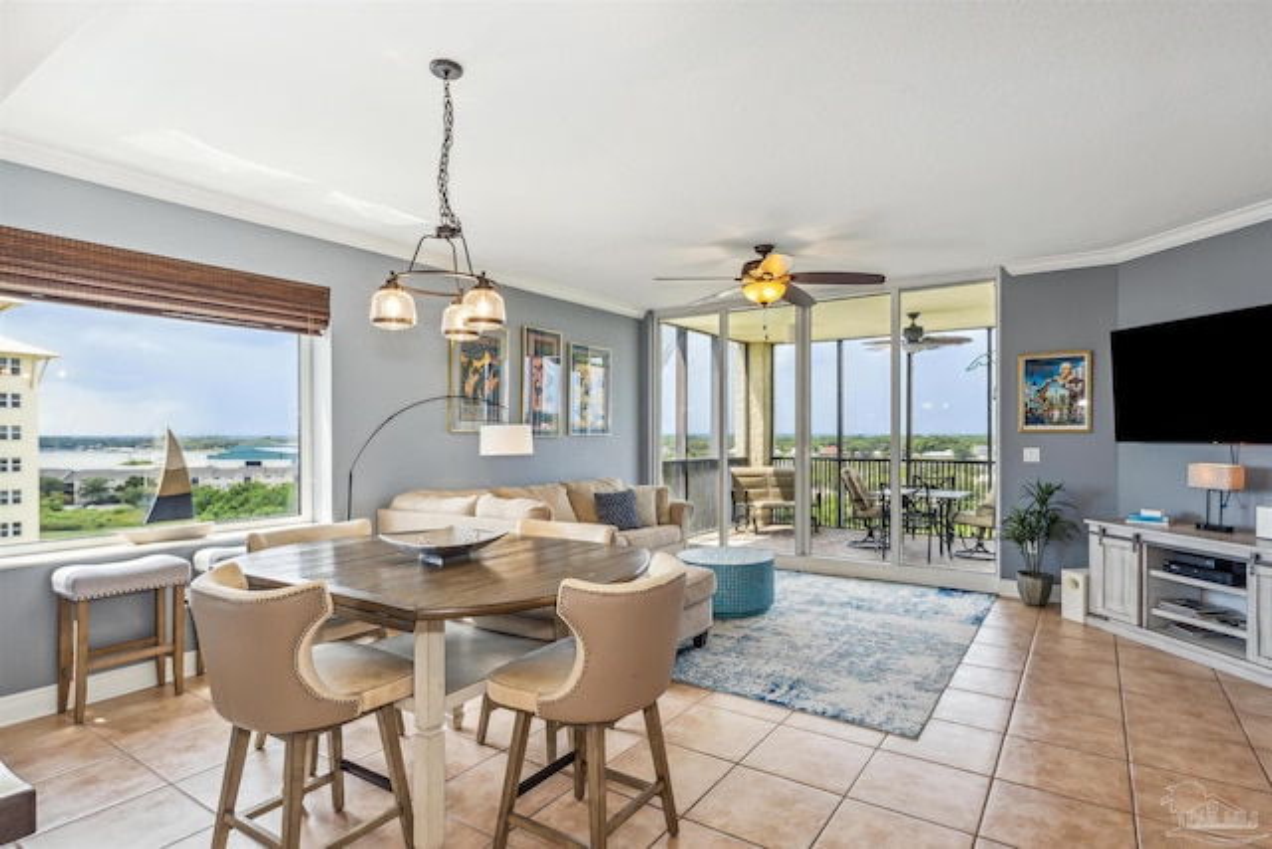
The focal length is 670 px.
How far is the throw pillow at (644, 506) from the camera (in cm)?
605.5
